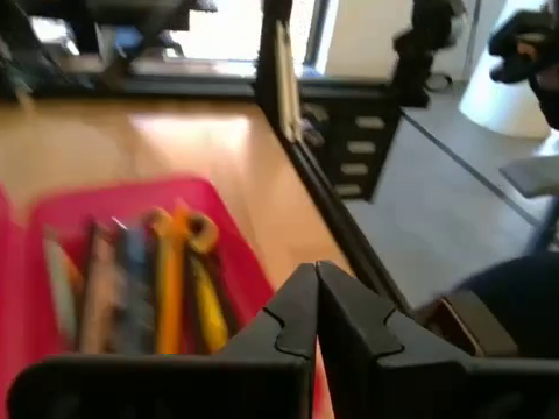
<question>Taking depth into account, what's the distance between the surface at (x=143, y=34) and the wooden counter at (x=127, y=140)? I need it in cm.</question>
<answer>I get 14.3 centimeters.</answer>
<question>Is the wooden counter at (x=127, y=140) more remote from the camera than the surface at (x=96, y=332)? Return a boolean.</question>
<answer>True</answer>
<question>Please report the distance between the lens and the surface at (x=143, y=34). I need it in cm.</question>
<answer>Looks like 46.4 centimeters.</answer>
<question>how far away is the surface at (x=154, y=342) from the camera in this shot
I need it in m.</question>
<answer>Estimated at 0.210 meters.</answer>
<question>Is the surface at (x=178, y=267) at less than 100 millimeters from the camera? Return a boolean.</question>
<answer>False</answer>
